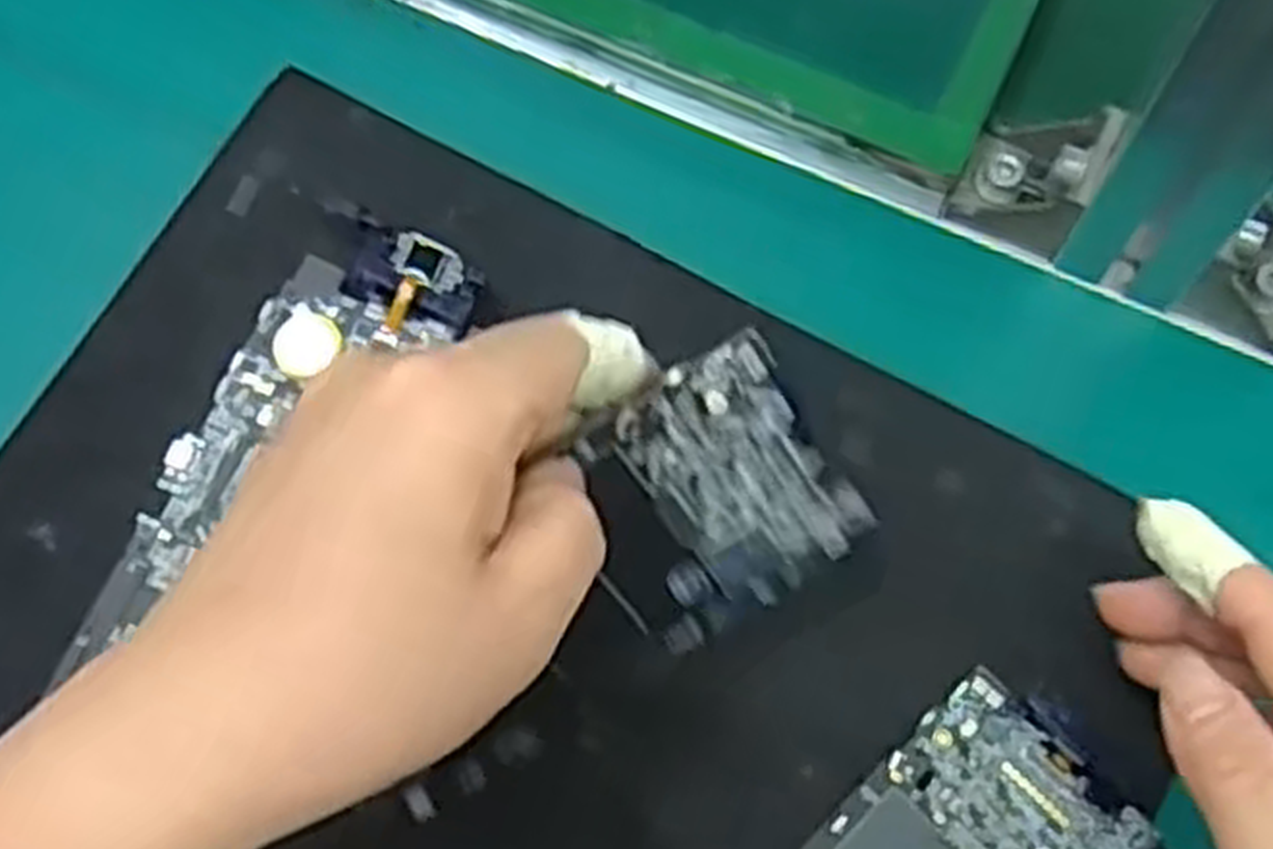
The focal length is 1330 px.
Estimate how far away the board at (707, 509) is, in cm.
33.3
